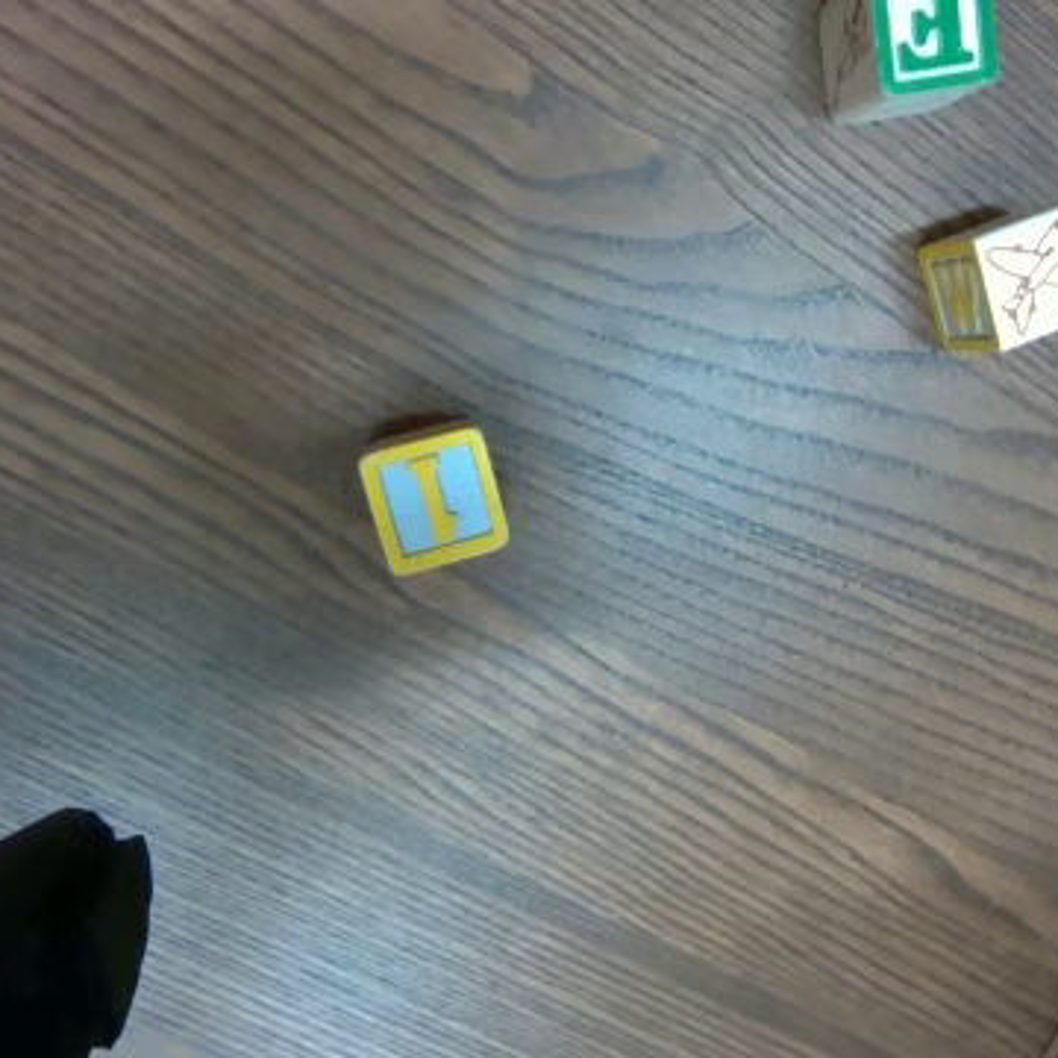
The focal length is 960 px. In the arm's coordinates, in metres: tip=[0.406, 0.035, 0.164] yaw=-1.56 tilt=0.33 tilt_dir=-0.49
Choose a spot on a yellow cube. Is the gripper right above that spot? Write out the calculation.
Yellow cube: at (433, 498)
Spot straight below the gripper: (482, 552)
Error right in the picture ≈ -0.013 m
Error up in the picture ≈ 0.019 m
Picture right, in the arm's axes = (cos(yaw), sin(yaw)) = (cos(-1.56), sin(-1.56)) = (0.011, -1.000)
Picture up, in the arm's axes = (-sin(yaw), cos(yaw)) = (1.000, 0.011)
Move = error right × picture right + error up × picture up = -0.013 × (0.011, -1.000) + 0.019 × (1.000, 0.011) = (0.019, 0.013) m
Goal = tip + move = (0.406, 0.035) + (0.019, 0.013) = (0.425, 0.048) m
Length of the move = √(0.019² + 0.013²) = 0.023 m
Lined up (within 0.02 m)? 0.023 ≥ 0.02, so no
